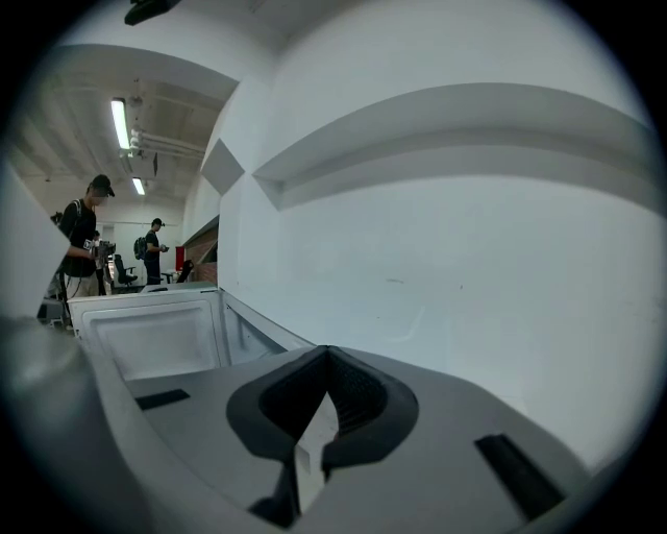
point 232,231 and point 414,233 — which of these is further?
point 232,231

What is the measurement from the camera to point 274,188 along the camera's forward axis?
0.736m

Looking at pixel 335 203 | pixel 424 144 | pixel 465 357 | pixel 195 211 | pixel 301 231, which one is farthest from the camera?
pixel 195 211

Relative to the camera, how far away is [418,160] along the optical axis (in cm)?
36.4

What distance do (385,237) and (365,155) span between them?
29.2 centimetres

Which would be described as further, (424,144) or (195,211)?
(195,211)

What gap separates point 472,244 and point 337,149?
51.1 centimetres

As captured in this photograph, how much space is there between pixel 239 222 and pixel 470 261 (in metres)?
0.835

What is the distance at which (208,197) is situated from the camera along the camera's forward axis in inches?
50.92

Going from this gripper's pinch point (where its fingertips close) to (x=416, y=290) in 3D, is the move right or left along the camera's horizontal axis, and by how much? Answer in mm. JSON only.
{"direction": "right", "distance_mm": 235}

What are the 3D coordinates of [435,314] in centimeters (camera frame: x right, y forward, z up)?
(27.1, 36.0, -12.2)

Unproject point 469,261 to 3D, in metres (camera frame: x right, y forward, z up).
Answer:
(0.335, 0.310, 0.017)

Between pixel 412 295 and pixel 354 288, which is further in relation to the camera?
pixel 354 288

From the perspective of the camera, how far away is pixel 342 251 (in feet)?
1.738

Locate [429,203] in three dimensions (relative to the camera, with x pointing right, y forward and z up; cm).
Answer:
(26.1, 36.1, 17.1)

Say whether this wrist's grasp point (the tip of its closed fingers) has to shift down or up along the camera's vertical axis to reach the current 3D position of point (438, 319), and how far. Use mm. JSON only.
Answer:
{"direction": "down", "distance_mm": 82}

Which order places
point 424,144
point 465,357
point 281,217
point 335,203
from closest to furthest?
point 465,357
point 424,144
point 335,203
point 281,217

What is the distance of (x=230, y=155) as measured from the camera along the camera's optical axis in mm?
552

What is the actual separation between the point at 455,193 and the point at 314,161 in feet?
1.663

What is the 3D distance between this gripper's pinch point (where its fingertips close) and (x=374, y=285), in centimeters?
38.3

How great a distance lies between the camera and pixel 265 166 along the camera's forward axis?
0.561 metres

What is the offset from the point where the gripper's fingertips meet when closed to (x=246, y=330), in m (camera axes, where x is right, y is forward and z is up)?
(-0.234, 0.289, -0.122)

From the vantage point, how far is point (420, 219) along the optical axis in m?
0.379

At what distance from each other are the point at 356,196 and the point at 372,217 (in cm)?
9.5

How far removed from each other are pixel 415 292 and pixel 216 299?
51.2 cm

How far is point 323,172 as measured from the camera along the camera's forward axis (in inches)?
22.36

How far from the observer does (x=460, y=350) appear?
1.031 ft
